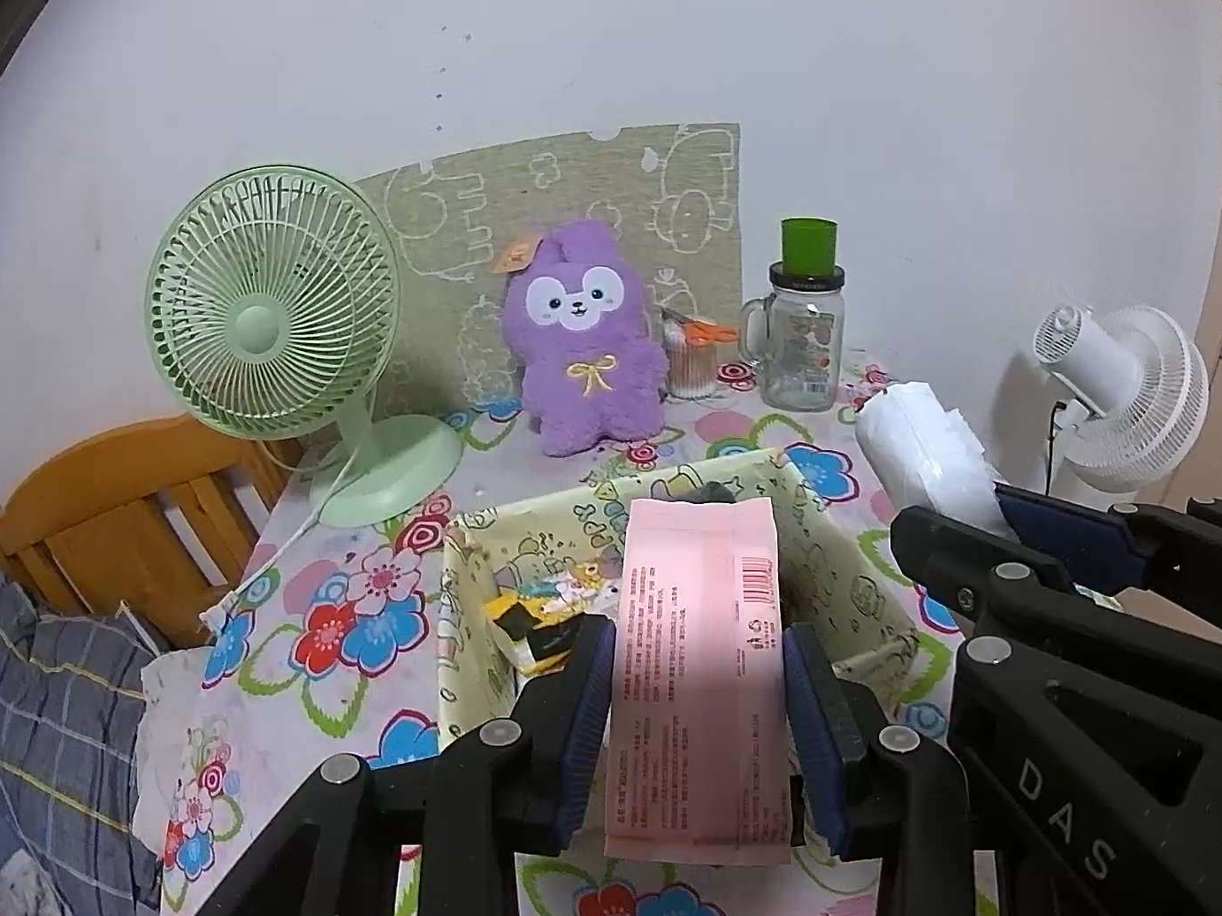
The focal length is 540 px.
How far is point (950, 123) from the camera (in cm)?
50.6
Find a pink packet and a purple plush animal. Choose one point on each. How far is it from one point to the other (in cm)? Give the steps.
Pink packet: at (695, 781), depth ≈ 10.1 cm
Purple plush animal: at (572, 318), depth ≈ 46.2 cm
Gap in the image plane ≈ 24.1 cm
Depth gap = 46.2 − 10.1 = 36.1 cm
Distance = √(gap in the image plane² + depth gap²) = √(24.1² + 36.1²) = 43.4 cm
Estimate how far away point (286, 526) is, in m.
0.432
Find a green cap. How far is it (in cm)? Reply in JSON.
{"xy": [808, 239], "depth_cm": 44.3}
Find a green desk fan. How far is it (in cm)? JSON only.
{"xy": [272, 282], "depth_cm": 26.0}
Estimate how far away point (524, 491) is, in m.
0.459
